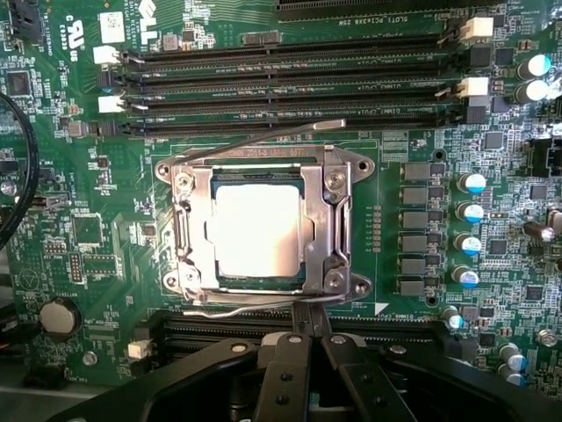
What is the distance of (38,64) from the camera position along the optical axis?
16.7 cm

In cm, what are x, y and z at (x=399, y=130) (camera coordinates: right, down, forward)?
(5.1, -3.6, 14.8)

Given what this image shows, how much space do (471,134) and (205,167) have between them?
11.7 cm

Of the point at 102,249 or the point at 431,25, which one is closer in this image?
the point at 431,25

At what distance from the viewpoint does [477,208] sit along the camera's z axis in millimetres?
141

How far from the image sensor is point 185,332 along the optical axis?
17.4cm

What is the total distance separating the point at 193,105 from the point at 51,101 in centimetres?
7.5

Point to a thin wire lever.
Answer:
[237, 311]

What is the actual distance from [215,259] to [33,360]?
0.133 metres

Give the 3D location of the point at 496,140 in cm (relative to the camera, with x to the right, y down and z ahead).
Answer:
(9.0, -3.1, 14.3)

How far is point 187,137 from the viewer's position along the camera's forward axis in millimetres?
161

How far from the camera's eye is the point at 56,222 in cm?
18.0

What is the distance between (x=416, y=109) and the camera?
14.4 cm

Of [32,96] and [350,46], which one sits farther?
[32,96]

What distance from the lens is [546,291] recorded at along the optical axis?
0.151 m

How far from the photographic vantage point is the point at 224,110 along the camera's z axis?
0.510 ft

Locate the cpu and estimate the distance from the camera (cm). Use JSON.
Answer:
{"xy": [261, 230], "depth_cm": 15.7}

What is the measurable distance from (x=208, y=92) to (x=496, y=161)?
12.9cm
